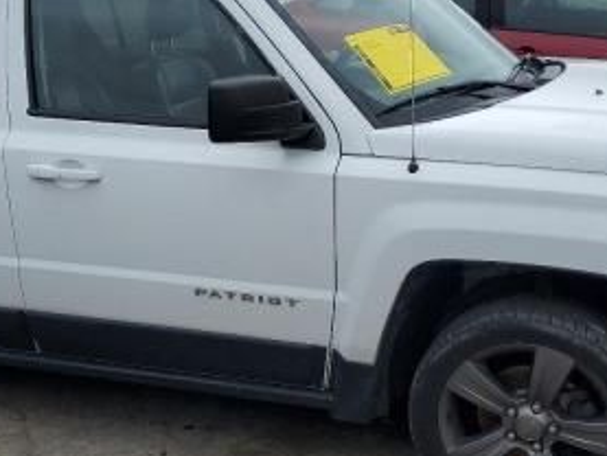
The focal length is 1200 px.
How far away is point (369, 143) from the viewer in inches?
148

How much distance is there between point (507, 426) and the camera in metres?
3.74

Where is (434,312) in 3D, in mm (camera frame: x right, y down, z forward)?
(433, 279, 3975)

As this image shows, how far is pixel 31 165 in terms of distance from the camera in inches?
165

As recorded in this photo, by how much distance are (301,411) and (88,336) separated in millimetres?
963

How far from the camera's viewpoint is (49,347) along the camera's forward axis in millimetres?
4443

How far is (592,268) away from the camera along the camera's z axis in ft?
11.4

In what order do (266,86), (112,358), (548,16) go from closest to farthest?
(266,86) → (112,358) → (548,16)

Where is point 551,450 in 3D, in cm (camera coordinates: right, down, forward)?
(76, 69, 372)

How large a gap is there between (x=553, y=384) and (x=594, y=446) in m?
0.22

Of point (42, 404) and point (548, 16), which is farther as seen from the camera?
point (548, 16)

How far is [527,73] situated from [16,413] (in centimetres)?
247

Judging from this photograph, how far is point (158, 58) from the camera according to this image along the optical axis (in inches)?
161

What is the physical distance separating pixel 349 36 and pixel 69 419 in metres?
1.97

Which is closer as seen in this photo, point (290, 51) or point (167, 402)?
point (290, 51)

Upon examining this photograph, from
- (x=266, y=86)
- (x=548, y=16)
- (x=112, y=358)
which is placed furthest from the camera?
(x=548, y=16)

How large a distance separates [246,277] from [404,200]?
0.62 meters

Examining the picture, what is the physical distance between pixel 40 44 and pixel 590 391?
2213 mm

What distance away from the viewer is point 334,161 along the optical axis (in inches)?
148

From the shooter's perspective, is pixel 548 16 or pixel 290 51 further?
pixel 548 16

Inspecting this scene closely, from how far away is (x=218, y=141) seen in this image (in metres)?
3.62

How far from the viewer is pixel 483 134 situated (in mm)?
3668

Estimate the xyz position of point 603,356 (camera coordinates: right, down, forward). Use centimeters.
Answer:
(88, 38, 355)
